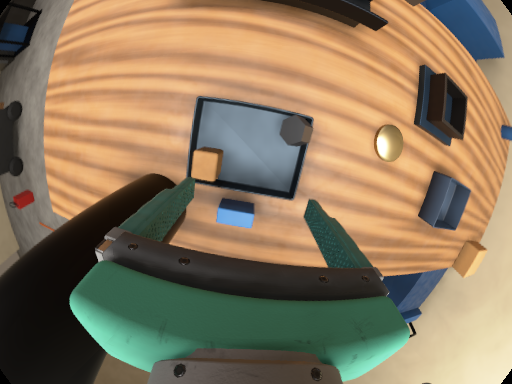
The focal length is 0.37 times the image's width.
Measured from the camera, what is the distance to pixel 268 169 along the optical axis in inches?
11.67

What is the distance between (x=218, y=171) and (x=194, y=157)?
0.043 meters

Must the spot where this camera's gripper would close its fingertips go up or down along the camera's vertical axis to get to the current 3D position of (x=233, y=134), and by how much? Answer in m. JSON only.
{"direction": "up", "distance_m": 0.095}

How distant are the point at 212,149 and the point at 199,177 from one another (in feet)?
0.153

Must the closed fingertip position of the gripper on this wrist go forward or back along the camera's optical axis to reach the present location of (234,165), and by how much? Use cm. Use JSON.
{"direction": "forward", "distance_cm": 8.5}

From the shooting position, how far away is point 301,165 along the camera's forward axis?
26.8cm

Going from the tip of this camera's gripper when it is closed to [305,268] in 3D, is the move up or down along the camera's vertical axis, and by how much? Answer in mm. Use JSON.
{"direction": "down", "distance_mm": 27}

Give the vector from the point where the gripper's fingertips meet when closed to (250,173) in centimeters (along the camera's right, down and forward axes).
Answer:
(-0.3, -3.7, 9.0)

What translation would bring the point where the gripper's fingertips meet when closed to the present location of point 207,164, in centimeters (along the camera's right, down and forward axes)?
(-5.9, -4.3, 3.3)

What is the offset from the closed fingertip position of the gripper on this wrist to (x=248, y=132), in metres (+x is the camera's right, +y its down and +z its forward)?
(-0.006, -0.098, 0.068)

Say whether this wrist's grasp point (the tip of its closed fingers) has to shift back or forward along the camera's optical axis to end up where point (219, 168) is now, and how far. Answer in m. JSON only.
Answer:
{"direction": "forward", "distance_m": 0.064}

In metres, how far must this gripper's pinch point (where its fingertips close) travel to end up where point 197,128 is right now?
0.147

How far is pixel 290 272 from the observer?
0.240 feet

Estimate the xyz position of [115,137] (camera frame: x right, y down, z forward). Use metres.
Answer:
(-0.264, -0.102, 0.273)

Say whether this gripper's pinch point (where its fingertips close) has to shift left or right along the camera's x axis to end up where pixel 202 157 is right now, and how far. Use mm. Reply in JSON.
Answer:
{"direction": "left", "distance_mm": 65}

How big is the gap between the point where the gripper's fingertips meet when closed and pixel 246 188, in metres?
0.084

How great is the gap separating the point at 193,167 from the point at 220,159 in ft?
0.138

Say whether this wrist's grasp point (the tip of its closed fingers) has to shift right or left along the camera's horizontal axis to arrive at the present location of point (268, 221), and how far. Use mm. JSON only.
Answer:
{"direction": "right", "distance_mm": 28}

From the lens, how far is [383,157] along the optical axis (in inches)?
11.01

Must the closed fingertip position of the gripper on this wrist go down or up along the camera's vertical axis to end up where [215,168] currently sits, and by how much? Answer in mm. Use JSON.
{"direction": "up", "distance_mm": 38}
